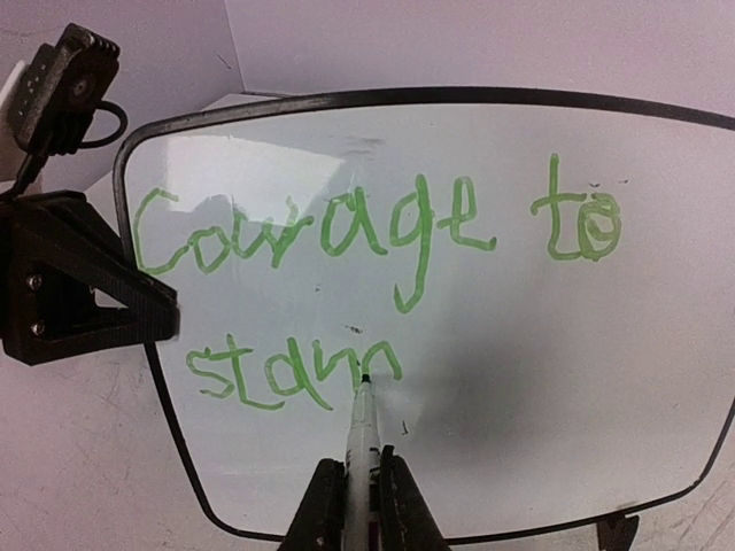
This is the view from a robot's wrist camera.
Input: Measure the surface at (292, 202) to the white marker at (363, 431), straight line. Measure in cm.
Output: 7.6
Input: Looking at this photo, what's the depth of the white marker at (363, 431)? Measure in cm.
Output: 10.5
Input: How far into the scene is the surface at (580, 442), counting from the camera? Measure in cm.
Output: 14.6
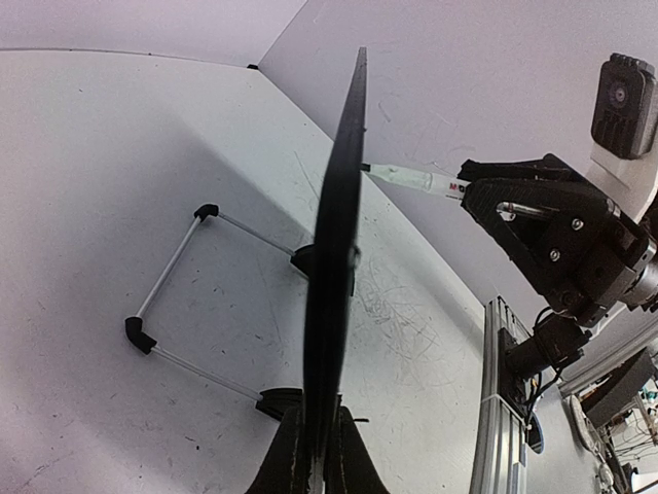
Input: Measure the surface at (463, 252) to the whiteboard at (236, 298), straight line. Measure in cm.
Output: 53.3
Input: Looking at this photo, what's the depth of the whiteboard at (236, 298)? Measure in cm.
Output: 27.9
Input: How far into the scene is the surface at (93, 301), counting from the camera? Measure in cm.
Output: 19.4
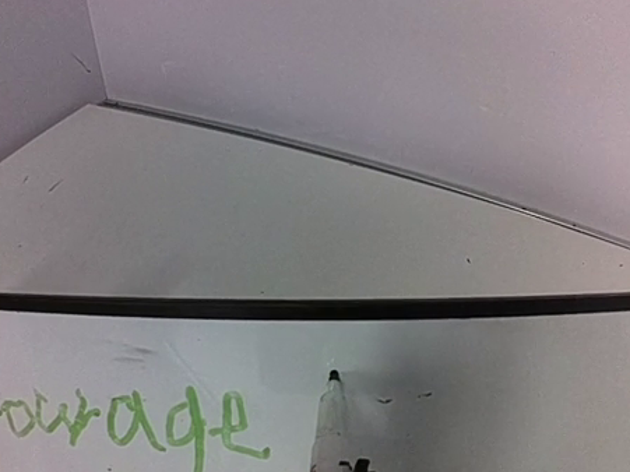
Input: Measure the marker at (330, 436) to the surface at (280, 447), straight line. Measure in cm.
Output: 4.5
Input: Looking at this photo, what's the depth of the surface at (280, 447)? Measure in cm.
Output: 14.6
Input: How far into the scene is the marker at (330, 436), counting from the camera? Measure in cm.
Output: 10.9
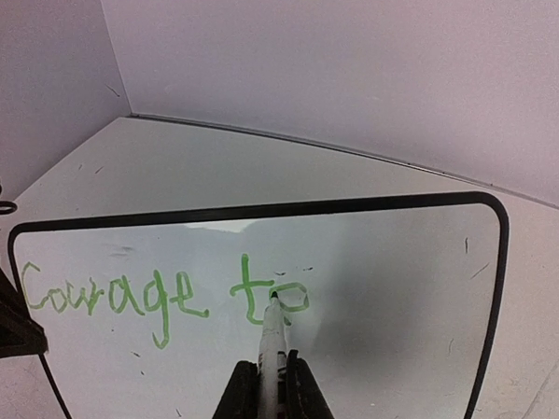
Input: Measure the surface at (194, 39) to the marker at (274, 347), straight line. Measure in cm.
Output: 60.7
Input: Looking at this photo, what's the depth of the marker at (274, 347)? Measure in cm.
Output: 9.9
Input: How far into the scene is the surface at (483, 285), counting from the camera? Measure in cm.
Output: 14.1
